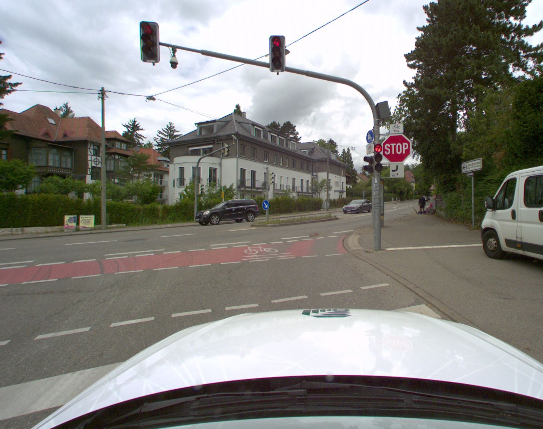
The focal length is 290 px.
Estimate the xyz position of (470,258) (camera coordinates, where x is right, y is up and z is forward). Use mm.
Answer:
(4941, -1109, 6537)

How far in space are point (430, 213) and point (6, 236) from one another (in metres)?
30.1

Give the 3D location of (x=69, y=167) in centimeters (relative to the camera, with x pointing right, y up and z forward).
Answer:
(-2836, 681, 4743)

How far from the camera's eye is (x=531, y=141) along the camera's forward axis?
26.4 ft

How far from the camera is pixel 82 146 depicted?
46841 millimetres

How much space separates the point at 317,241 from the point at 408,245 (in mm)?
3337

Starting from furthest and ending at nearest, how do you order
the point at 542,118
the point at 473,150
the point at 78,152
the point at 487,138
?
the point at 78,152 → the point at 473,150 → the point at 487,138 → the point at 542,118

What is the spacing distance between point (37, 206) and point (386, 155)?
24.0m

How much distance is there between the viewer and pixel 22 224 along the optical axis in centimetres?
2262

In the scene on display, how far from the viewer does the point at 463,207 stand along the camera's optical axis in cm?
1402

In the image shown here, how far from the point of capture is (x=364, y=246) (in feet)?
30.9

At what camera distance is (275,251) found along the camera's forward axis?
9032mm

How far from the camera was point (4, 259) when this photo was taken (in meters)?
10.1

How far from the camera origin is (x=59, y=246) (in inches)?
504

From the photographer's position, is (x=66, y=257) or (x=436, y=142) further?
(x=436, y=142)

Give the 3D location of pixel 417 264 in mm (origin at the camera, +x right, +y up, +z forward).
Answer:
(3411, -1150, 6350)

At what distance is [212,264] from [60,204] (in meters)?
20.7

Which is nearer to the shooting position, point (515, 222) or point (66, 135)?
point (515, 222)

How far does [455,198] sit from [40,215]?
27.1 meters

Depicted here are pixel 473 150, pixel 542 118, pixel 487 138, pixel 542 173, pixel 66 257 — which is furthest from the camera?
pixel 473 150

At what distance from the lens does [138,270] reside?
7.10 meters

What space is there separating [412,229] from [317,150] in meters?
50.9

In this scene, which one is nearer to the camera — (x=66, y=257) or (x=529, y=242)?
(x=529, y=242)
